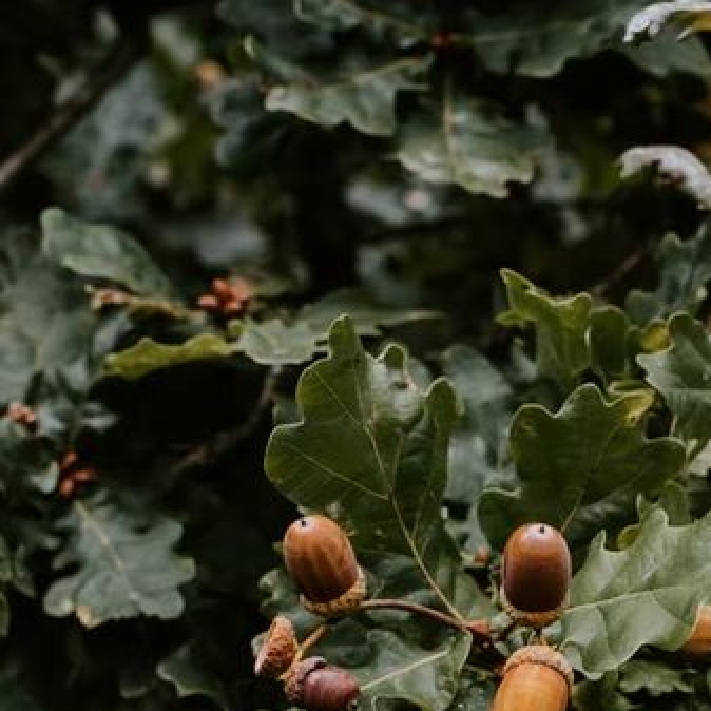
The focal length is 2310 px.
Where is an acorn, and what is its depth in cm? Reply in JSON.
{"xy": [530, 699], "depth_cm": 52.0}
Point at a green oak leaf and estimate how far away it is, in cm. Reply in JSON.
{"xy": [372, 452], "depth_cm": 56.0}
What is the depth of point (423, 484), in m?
0.57
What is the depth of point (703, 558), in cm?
53.2
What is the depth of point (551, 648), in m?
0.54
